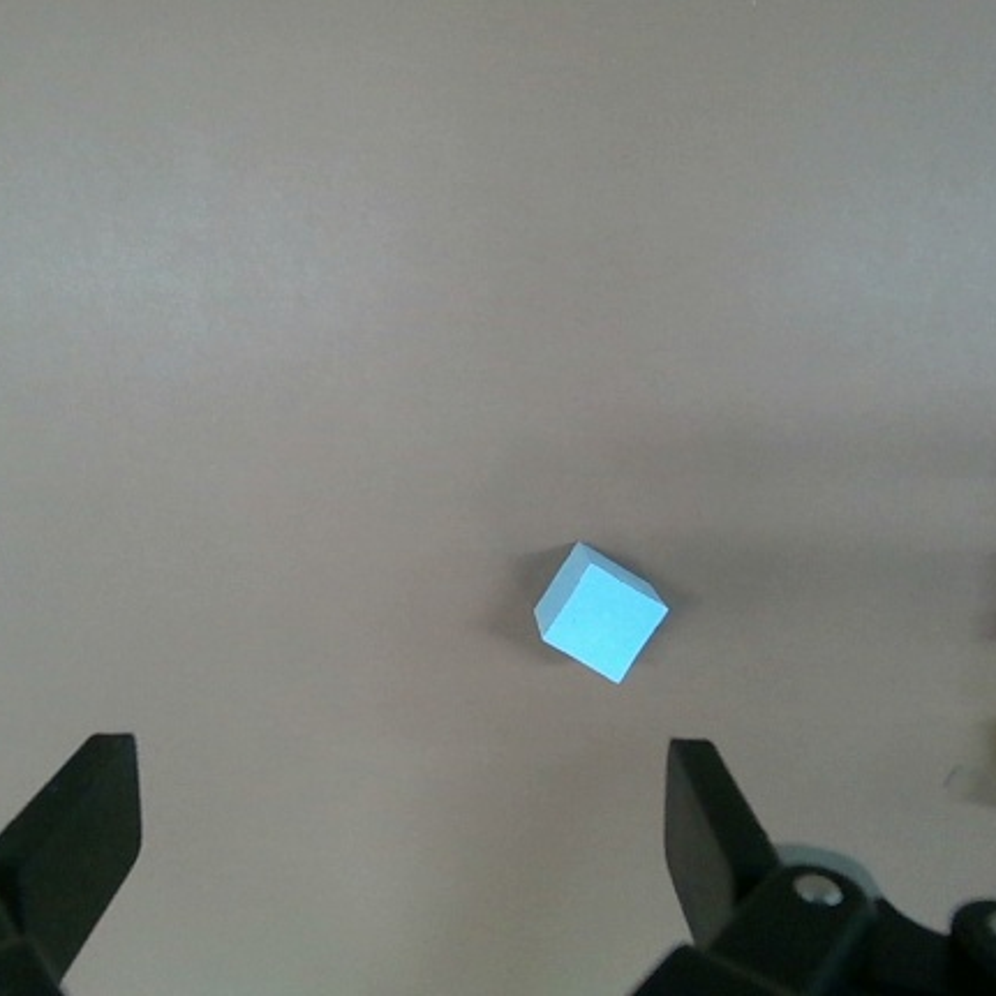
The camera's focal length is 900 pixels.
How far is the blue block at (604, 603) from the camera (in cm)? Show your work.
True span: about 6.4 cm
Endpoints: (571, 656), (625, 572)
Span in pixels = sqrt((625 - 571)^2 + (656 - 572)^2) = 100 px
Depth = focal length * true span / span in pixels = 900 * 6.4 / 100 = 57.6 cm
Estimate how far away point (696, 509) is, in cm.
62.7
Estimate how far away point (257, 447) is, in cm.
62.6
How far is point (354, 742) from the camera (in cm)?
65.1
